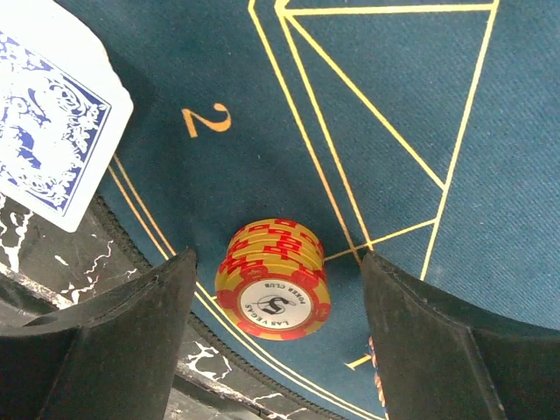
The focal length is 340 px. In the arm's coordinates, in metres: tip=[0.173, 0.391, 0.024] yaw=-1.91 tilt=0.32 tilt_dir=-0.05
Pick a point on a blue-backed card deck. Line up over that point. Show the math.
Blue-backed card deck: pixel (65, 101)
Where the gripper would land: (277, 259)
Offset right in the picture: about -0.058 m
Offset up in the picture: about 0.072 m
Picture right, in the arm's axes = (cos(yaw), sin(yaw)) = (cos(-1.91), sin(-1.91)) = (-0.333, -0.943)
Picture up, in the arm's axes = (-sin(yaw), cos(yaw)) = (0.943, -0.333)
Move = offset right * picture right + offset up * picture up = -0.058 * (-0.333, -0.943) + 0.072 * (0.943, -0.333) = (0.087, 0.031) m
New position = tip + move = (0.173, 0.391) + (0.087, 0.031) = (0.260, 0.422) m
Distance to move = sqrt(0.087^2 + 0.031^2) = 0.092 m
Lined up before moving (within 0.02 m)? 0.092 >= 0.02, so no
